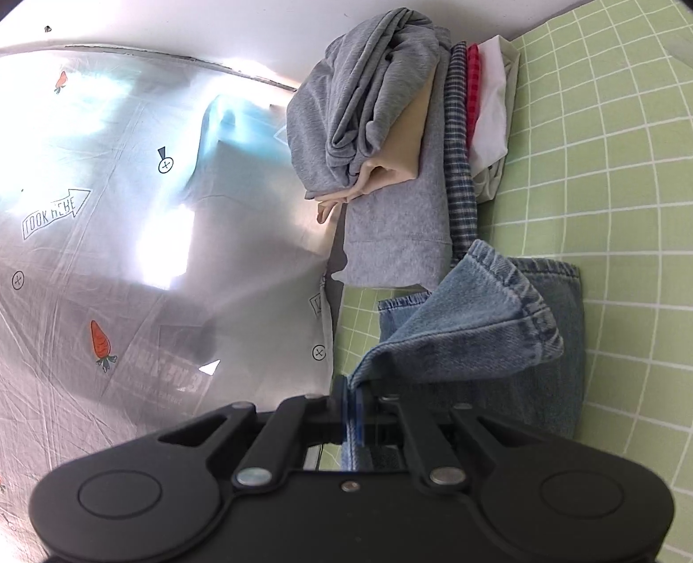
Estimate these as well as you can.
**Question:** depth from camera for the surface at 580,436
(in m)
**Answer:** I'd estimate 0.176 m.

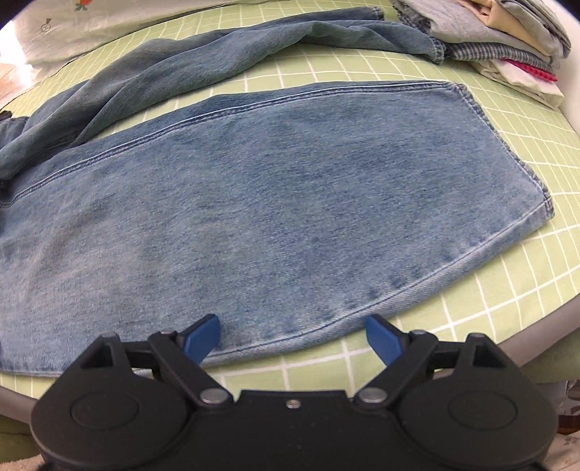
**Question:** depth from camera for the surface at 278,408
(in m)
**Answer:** I'd estimate 0.052 m.

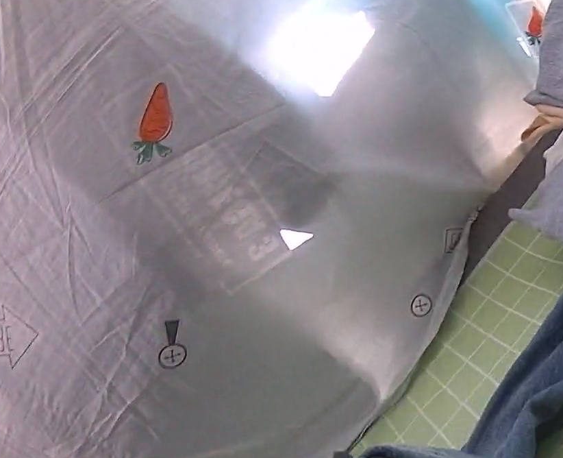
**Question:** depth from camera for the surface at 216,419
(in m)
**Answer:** I'd estimate 0.512 m.

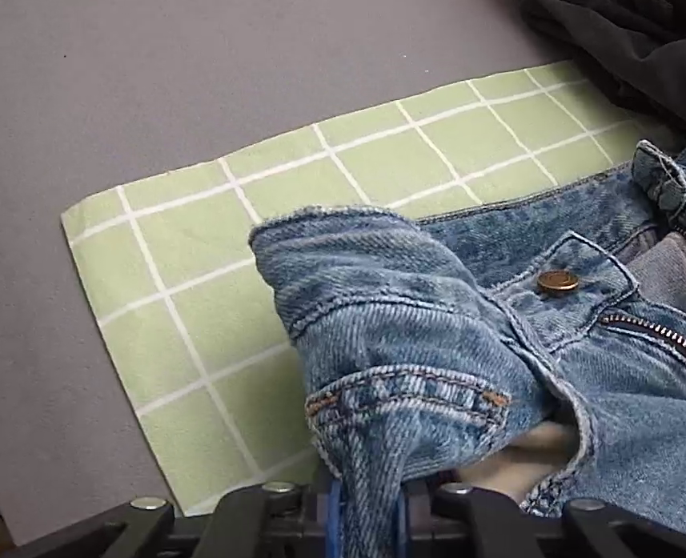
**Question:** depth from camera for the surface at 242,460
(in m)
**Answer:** I'd estimate 0.189 m.

